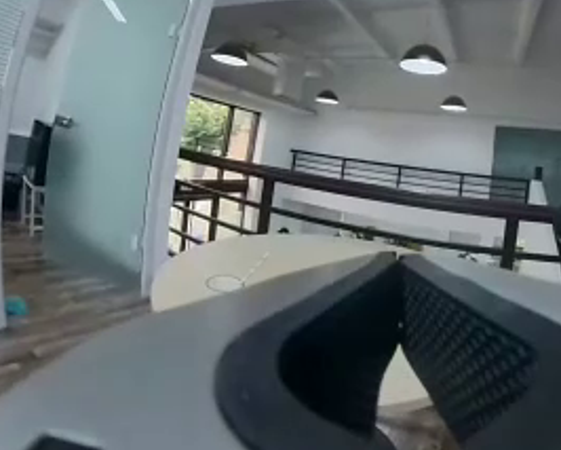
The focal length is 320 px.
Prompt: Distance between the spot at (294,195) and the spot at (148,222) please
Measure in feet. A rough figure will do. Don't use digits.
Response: twenty-one feet

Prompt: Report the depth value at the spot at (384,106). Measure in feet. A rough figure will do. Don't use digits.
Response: twenty-three feet

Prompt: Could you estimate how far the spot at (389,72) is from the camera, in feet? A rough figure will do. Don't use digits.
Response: twenty-two feet

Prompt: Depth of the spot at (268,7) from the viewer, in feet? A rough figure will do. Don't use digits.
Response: sixteen feet

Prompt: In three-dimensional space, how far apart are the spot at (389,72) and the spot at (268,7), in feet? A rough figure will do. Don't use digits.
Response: eleven feet

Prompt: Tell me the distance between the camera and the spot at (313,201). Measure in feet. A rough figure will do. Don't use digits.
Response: twenty-eight feet

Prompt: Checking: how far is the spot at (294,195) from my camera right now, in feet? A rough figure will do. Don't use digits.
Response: twenty-eight feet

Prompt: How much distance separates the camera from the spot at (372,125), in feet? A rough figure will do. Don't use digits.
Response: twenty-four feet

